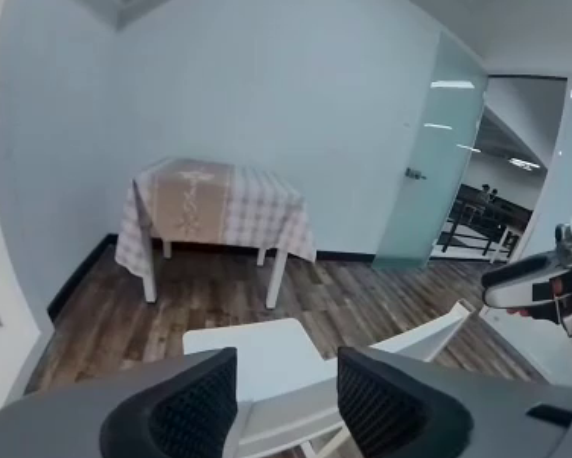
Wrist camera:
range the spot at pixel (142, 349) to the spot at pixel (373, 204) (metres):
2.0
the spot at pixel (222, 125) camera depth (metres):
1.5
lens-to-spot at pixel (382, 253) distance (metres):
2.2
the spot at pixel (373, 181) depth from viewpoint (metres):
1.9
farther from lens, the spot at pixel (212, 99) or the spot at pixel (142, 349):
spot at pixel (212, 99)
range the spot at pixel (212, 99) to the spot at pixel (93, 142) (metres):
0.8
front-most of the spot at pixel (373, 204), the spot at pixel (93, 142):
spot at pixel (93, 142)
